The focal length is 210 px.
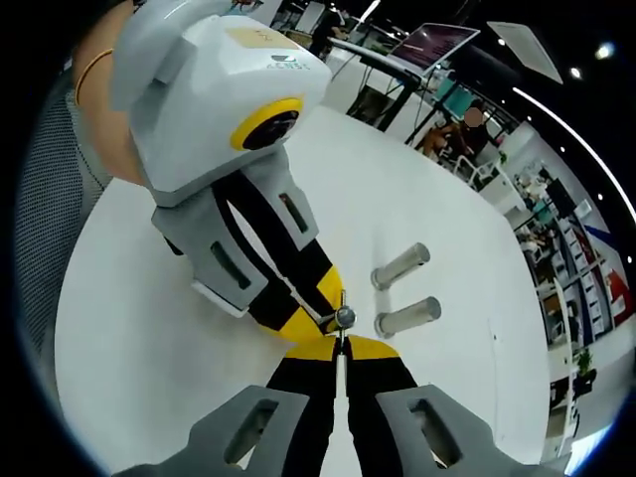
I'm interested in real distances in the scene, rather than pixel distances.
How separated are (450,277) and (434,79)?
83.34 inches

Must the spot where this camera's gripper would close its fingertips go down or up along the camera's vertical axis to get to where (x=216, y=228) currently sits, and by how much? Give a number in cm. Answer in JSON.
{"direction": "up", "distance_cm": 6.8}

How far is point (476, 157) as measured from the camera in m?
1.676

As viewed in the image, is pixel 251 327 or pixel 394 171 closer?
pixel 251 327

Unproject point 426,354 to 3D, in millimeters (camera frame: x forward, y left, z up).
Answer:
(189, -103, -121)

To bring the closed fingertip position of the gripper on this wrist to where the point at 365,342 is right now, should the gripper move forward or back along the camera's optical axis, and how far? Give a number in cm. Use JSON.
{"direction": "back", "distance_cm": 2.6}

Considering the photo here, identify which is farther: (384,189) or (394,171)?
(394,171)

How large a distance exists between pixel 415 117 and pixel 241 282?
2009 mm

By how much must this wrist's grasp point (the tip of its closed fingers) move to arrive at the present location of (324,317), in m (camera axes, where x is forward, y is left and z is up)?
(0.001, 0.008, 0.015)

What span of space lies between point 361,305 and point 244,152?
164mm

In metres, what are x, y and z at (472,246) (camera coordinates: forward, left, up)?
(0.362, -0.288, -0.008)

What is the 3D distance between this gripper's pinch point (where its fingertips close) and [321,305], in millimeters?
25

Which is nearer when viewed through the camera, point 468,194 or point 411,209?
point 411,209

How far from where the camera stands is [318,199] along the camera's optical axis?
9.36 inches

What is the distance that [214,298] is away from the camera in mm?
86

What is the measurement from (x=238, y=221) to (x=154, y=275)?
0.301ft

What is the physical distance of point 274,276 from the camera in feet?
0.346

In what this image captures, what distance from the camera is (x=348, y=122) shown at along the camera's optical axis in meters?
0.401

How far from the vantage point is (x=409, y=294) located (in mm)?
222

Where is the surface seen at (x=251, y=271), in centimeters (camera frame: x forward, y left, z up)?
(9.6, 3.9, -1.4)

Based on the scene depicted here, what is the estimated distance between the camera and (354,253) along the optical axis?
0.715 ft

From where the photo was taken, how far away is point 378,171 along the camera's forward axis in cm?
33.3

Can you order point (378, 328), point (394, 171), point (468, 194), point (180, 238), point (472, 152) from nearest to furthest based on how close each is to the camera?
point (180, 238) < point (378, 328) < point (394, 171) < point (468, 194) < point (472, 152)

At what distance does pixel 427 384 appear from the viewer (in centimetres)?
16.9

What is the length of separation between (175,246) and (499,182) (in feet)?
11.738

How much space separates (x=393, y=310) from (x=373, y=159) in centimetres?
26.3

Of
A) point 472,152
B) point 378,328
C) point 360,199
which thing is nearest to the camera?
point 378,328
